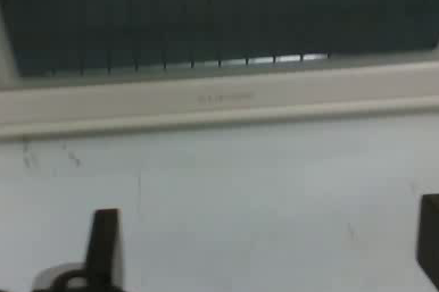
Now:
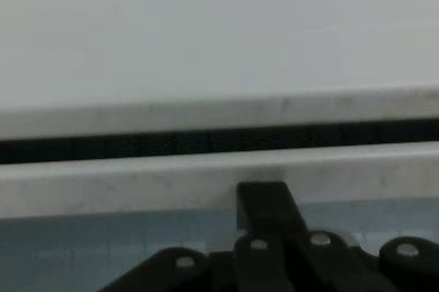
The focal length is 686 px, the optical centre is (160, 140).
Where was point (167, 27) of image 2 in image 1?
out of view
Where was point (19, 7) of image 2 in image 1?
out of view
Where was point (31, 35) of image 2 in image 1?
out of view
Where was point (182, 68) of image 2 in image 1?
out of view
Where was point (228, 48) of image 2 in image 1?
out of view
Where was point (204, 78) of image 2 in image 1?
out of view
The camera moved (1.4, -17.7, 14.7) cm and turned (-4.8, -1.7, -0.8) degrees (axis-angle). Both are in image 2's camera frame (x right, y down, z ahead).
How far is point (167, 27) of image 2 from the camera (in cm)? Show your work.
In image 1: out of view, so can't triangulate
Depth ≈ 17.9 cm
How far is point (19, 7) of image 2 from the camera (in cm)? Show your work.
In image 1: out of view, so can't triangulate
Depth ≈ 18.7 cm
